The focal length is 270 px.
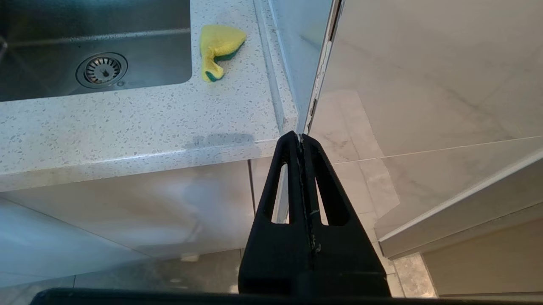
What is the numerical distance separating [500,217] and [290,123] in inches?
24.52

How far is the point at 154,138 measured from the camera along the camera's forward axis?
304 millimetres

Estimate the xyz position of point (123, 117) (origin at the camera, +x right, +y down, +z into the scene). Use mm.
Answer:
(-170, -40, 316)

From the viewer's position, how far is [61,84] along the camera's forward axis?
0.61 metres

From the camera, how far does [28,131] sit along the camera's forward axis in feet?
1.00

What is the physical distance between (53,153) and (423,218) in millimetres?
841

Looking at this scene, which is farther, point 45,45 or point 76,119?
point 45,45

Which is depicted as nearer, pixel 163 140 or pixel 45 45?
pixel 163 140

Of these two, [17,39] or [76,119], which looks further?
[17,39]

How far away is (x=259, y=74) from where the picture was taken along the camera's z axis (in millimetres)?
351

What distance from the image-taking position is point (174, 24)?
2.233 feet

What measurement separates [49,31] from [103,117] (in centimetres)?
52.5

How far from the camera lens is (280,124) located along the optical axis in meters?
0.31

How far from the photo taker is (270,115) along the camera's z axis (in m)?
0.32

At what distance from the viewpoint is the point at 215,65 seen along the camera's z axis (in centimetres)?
33.2

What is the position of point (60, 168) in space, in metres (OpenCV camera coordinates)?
(-0.221, 0.017, 0.287)

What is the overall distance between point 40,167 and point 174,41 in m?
0.50
